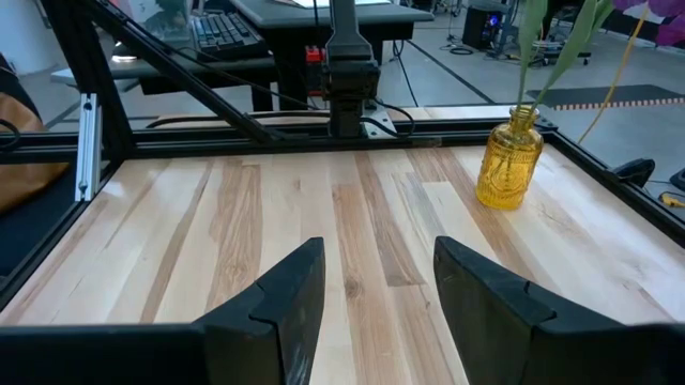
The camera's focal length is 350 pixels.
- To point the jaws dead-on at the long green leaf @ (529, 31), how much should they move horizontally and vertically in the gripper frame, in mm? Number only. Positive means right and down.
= 176, -90
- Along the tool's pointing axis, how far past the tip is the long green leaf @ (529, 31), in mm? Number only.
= 295
